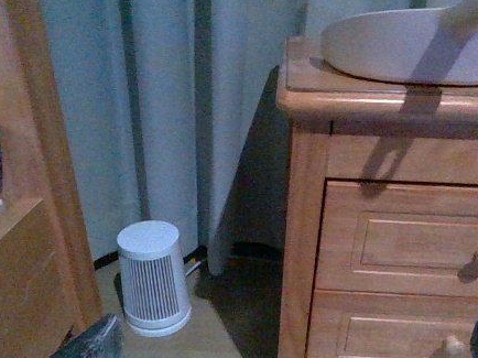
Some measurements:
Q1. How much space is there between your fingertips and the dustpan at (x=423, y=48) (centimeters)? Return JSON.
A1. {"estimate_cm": 36.7}

